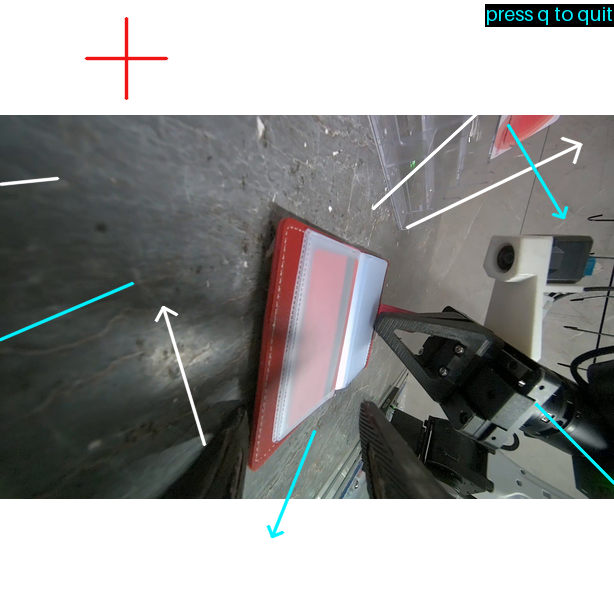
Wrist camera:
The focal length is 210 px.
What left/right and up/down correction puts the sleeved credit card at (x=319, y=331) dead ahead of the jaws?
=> It needs 0.8 centimeters right and 2.0 centimeters up.
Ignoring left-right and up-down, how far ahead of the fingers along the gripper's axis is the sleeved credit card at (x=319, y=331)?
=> 3.5 centimeters ahead.
